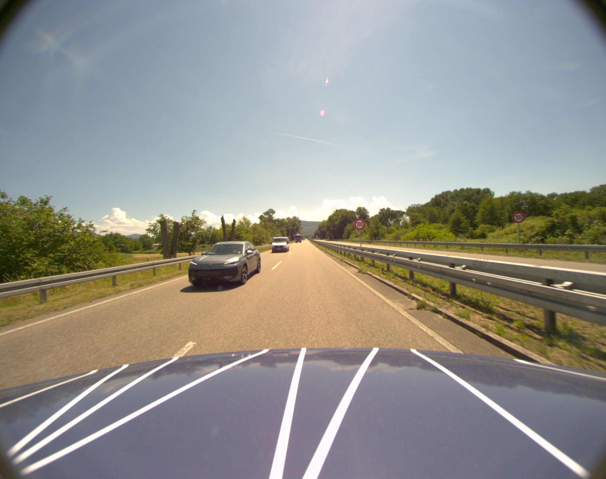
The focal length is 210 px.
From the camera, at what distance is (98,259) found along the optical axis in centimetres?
1299

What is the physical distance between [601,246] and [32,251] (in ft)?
89.6

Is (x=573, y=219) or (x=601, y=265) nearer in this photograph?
(x=601, y=265)

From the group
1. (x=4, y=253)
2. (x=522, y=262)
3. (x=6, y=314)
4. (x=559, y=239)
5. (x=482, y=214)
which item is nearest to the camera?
(x=6, y=314)

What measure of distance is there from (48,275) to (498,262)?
69.6 feet

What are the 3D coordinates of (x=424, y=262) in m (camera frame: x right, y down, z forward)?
(3.43, 0.59, 6.04)

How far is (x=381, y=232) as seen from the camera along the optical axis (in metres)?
50.7

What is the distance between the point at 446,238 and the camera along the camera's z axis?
27.0 meters

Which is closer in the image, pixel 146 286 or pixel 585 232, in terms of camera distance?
pixel 146 286

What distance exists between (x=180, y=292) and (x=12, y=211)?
288 inches

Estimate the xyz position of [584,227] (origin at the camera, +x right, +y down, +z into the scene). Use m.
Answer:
(17.93, -0.90, 13.63)

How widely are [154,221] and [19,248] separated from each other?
3301cm

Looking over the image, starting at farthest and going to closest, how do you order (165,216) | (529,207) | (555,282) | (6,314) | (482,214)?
1. (482,214)
2. (529,207)
3. (165,216)
4. (555,282)
5. (6,314)

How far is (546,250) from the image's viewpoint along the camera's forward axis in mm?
11830

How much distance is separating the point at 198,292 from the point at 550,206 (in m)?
107

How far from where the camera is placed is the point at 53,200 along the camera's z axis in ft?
31.6

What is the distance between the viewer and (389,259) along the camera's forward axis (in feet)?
29.5

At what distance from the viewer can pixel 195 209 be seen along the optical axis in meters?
39.5

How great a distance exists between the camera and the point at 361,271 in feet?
31.0

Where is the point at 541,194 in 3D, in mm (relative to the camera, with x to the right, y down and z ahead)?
(79907, -16019, 71775)

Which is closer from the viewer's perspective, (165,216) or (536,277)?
(536,277)

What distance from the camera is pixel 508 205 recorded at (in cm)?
7061

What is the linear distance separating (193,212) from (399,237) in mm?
38233
